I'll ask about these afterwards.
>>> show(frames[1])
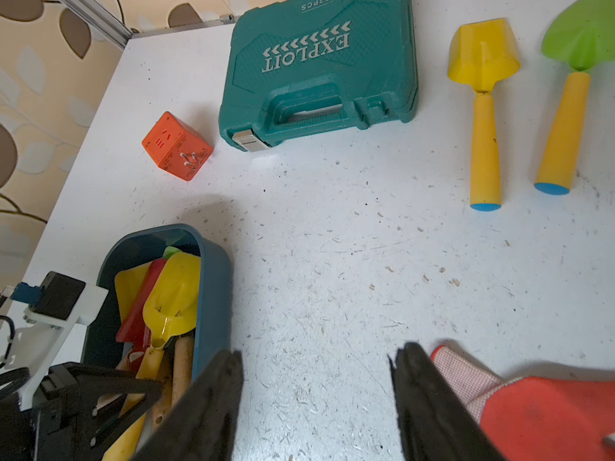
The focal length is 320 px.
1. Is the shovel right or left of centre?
right
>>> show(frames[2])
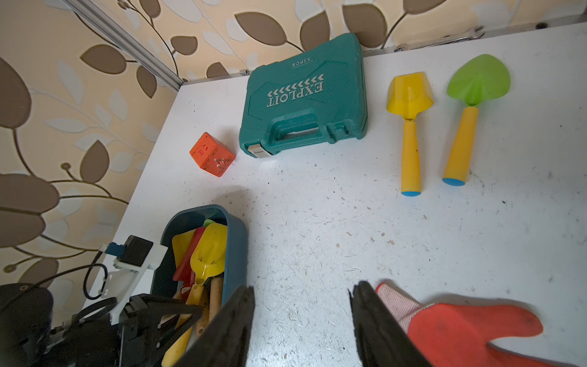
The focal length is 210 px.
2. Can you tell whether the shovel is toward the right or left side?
right
